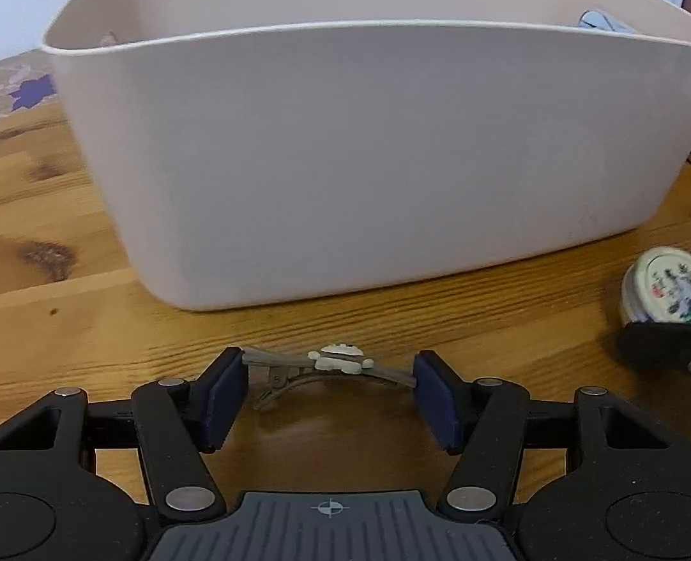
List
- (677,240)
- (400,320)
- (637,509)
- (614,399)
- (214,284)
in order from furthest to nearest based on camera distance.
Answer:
(677,240)
(400,320)
(214,284)
(614,399)
(637,509)

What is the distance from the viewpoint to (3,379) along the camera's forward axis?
0.16 metres

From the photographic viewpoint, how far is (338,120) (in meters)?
0.12

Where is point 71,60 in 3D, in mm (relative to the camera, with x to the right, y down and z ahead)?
(-68, -54, 95)

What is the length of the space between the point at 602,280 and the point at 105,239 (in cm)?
25.0

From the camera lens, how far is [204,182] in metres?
0.13

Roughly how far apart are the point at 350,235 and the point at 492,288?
3.15 inches

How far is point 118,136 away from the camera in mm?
115

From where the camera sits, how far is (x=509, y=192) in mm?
163

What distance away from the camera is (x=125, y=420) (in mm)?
92

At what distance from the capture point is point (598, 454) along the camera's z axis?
69mm

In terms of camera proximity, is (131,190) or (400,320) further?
(400,320)

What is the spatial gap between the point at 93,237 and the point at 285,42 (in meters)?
0.17

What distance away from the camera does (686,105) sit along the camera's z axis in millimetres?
152

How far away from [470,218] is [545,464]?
0.306 feet

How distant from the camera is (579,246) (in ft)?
0.74

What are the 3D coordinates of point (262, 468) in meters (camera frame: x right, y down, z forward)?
(-0.028, 0.064, 0.151)

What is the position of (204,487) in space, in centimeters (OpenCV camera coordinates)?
(-2.1, 3.2, 6.6)

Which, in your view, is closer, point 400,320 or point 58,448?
point 58,448

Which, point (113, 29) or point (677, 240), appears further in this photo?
point (677, 240)

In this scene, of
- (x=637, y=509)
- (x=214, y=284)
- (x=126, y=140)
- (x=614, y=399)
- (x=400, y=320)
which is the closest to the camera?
(x=637, y=509)

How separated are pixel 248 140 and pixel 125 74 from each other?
0.04m

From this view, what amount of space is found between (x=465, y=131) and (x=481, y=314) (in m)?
0.09
